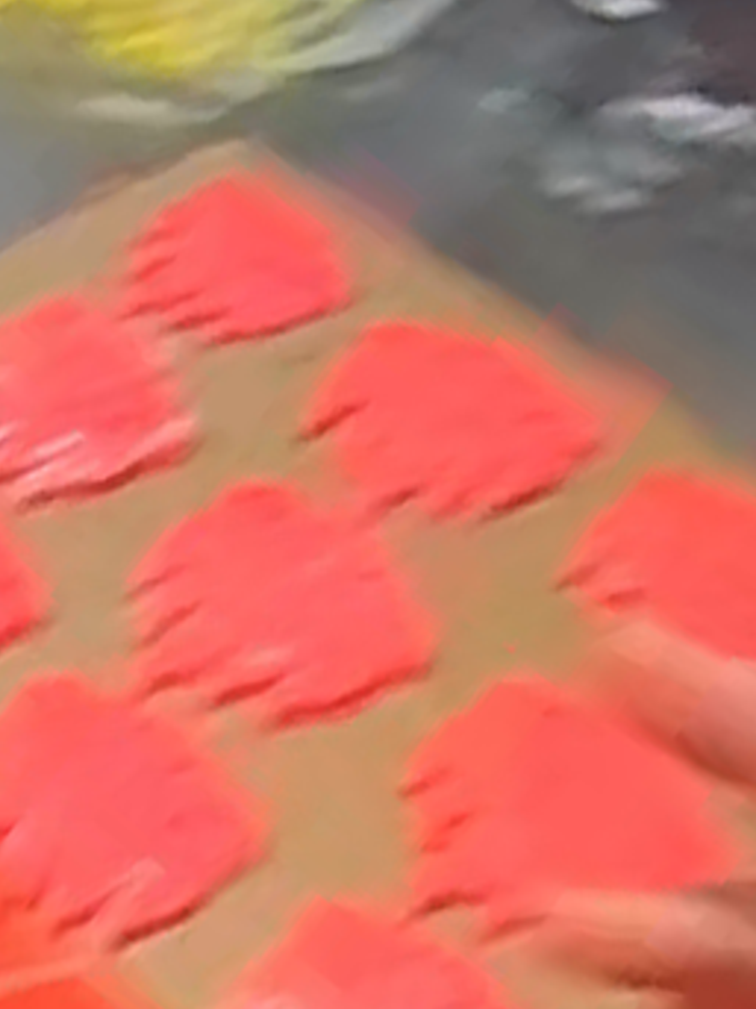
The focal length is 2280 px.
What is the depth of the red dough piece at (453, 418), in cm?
71.7
